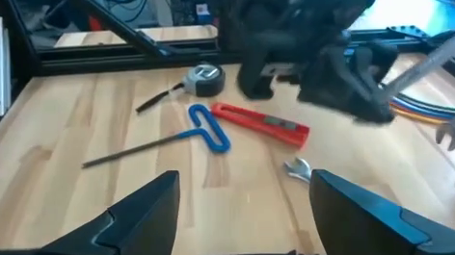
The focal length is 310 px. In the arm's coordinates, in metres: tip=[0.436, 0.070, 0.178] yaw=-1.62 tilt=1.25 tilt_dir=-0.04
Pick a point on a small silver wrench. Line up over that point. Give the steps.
Small silver wrench: at (297, 166)
Going straight down, the gripper lands: below the picture
Error right in the picture ≈ 0.071 m
Error up in the picture ≈ 0.192 m
Picture right, in the arm's axes = (cos(yaw), sin(yaw)) = (cos(-1.62), sin(-1.62)) = (-0.049, -0.999)
Picture up, in the arm's axes = (-sin(yaw), cos(yaw)) = (0.999, -0.049)
Move = error right × picture right + error up × picture up = 0.071 × (-0.049, -0.999) + 0.192 × (0.999, -0.049) = (0.188, -0.080) m
New position = tip + move = (0.436, 0.070) + (0.188, -0.080) = (0.624, -0.010) m
Length of the move = √(0.188² + (-0.080)²) = 0.204 m
Lined up before the move (within 0.02 m)? 0.204 ≥ 0.02, so no
